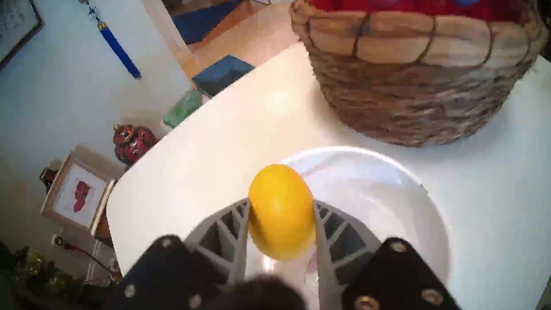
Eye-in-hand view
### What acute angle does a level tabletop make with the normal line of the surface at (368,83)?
8°.

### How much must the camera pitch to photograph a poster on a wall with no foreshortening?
51°.

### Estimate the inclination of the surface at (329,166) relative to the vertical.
24°.

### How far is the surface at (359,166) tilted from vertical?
24°.

